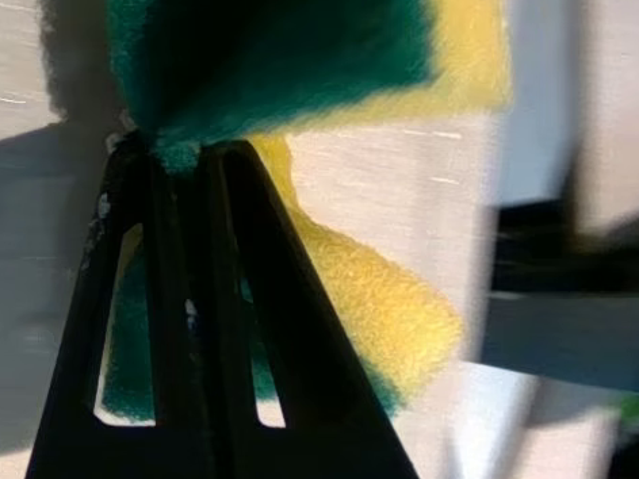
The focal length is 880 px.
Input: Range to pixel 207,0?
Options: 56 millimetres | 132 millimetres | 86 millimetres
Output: 132 millimetres
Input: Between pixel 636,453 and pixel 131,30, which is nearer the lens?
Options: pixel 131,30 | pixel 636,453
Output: pixel 131,30
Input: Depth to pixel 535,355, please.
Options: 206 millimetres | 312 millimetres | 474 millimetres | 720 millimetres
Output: 206 millimetres
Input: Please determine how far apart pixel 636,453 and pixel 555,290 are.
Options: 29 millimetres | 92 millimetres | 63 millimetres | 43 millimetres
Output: 92 millimetres
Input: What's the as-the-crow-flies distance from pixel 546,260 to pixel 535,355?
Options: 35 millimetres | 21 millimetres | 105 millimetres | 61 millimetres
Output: 21 millimetres
